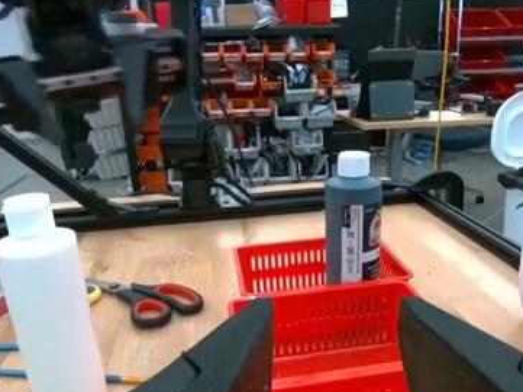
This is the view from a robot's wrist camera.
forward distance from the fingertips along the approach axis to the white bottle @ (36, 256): 17cm
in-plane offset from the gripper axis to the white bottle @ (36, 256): Left: 17cm; down: 6cm
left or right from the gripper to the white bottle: Left
